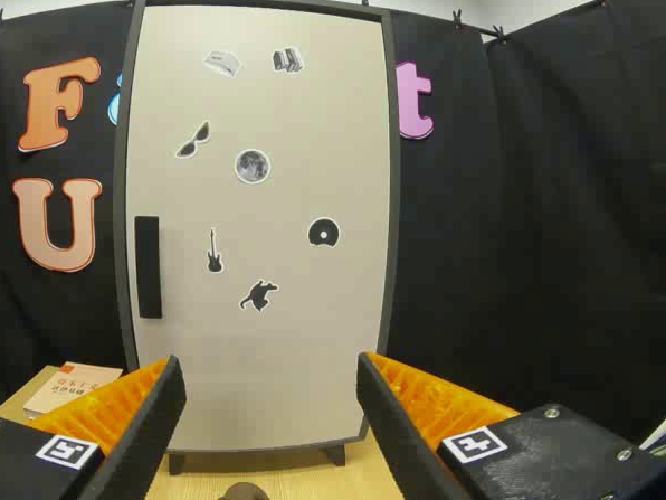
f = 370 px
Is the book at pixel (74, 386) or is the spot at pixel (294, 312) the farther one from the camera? book at pixel (74, 386)
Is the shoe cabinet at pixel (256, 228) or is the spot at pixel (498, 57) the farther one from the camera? spot at pixel (498, 57)
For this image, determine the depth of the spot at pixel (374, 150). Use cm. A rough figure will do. 47
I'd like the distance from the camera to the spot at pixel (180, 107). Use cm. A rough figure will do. 38
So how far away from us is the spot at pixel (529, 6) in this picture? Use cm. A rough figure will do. 92
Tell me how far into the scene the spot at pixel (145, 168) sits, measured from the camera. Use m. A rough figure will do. 0.38
